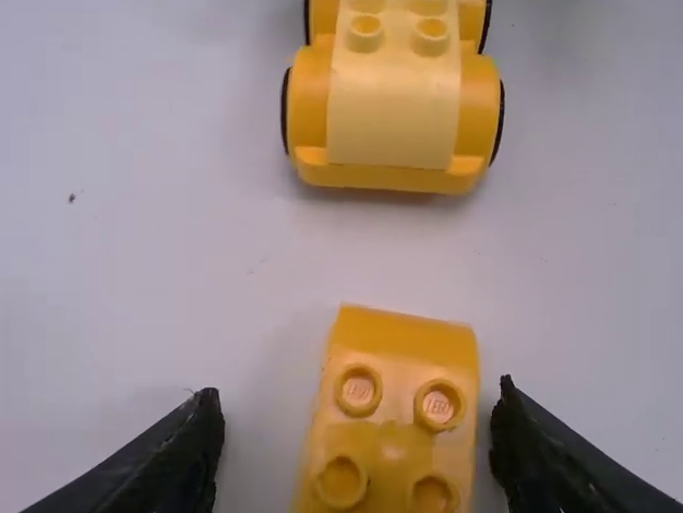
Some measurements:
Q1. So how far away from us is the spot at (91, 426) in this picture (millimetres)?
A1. The camera is 103 millimetres from the spot at (91, 426).

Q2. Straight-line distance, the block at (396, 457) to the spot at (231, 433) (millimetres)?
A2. Approximately 44 millimetres.

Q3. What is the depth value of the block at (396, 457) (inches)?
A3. Its depth is about 3.0 inches.

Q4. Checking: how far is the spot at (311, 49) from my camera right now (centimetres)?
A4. Roughly 11.8 centimetres from the viewpoint.

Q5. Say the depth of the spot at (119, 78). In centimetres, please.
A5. It's 16.0 centimetres away.

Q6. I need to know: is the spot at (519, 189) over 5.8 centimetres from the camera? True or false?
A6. True.

